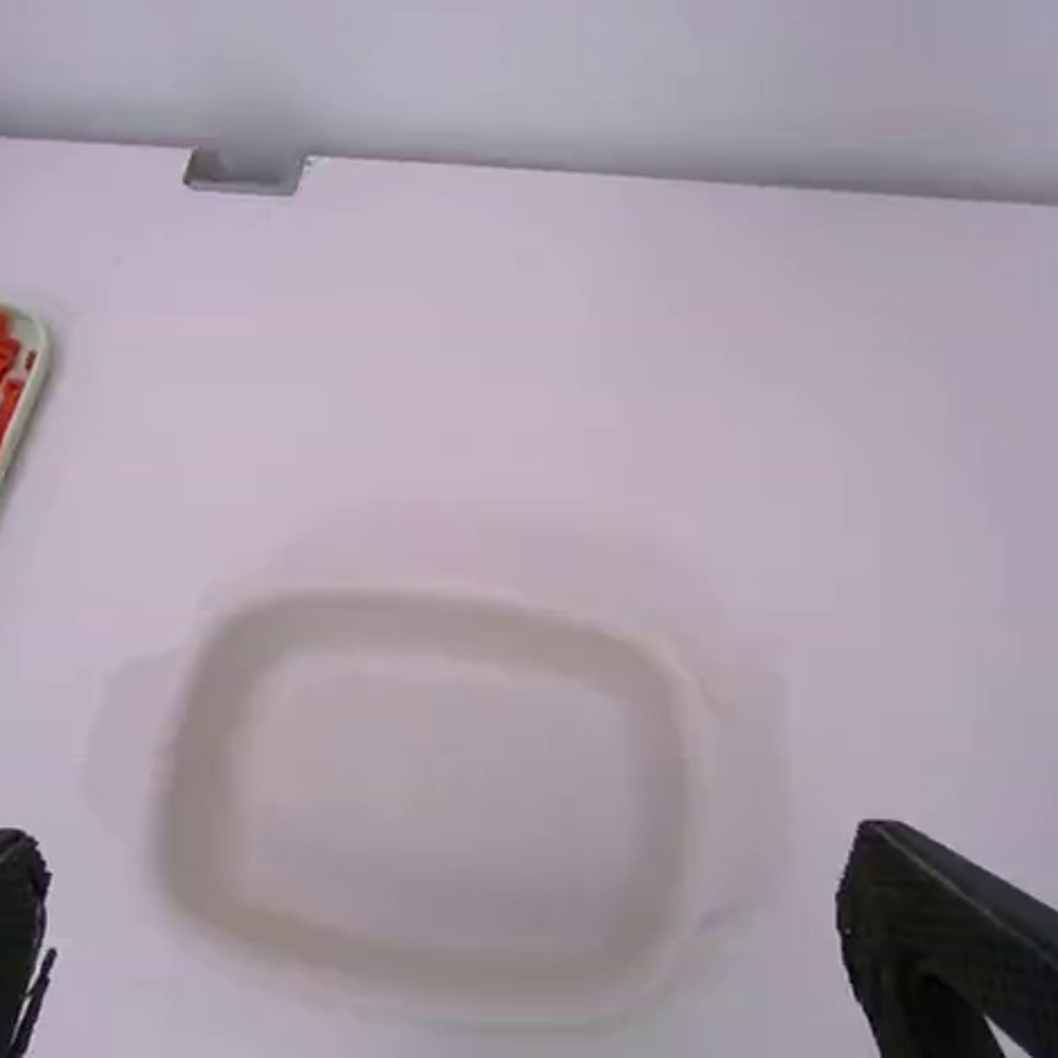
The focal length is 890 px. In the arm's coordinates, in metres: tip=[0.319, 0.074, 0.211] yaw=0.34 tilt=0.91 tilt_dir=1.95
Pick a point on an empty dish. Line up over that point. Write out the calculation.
Empty dish: pixel (441, 616)
Spot straight below the gripper: (487, 949)
Offset right in the image ≈ -0.014 m
Offset up in the image ≈ 0.119 m
Image right, in the arm's axes = (cos(yaw), sin(yaw)) = (cos(0.34), sin(0.34)) = (0.943, 0.333)
Image up, in the arm's axes = (-sin(yaw), cos(yaw)) = (-0.333, 0.943)
Move = offset right · image right + offset up · image up = -0.014 · (0.943, 0.333) + 0.119 · (-0.333, 0.943) = (-0.053, 0.108) m
Target = tip + move = (0.319, 0.074) + (-0.053, 0.108) = (0.266, 0.182) m
Distance to move = √((-0.053)² + 0.108²) = 0.120 m
Lined up to begin with (within 0.02 m)? 0.120 ≥ 0.02, so no
